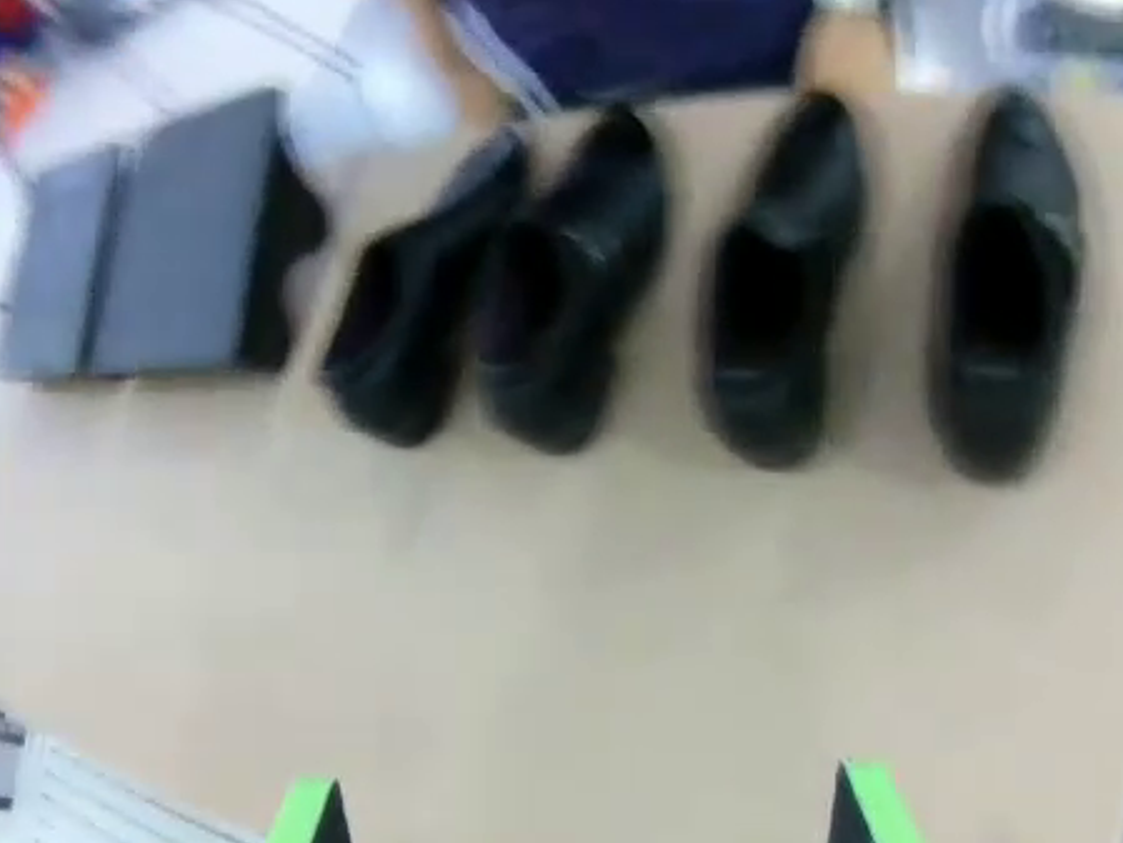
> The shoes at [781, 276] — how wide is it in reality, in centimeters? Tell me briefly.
The width across the shoes at [781, 276] works out to 6.9 centimeters.
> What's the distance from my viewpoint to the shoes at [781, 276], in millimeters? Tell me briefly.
Along the camera's viewing axis, the shoes at [781, 276] is 489 millimeters out.
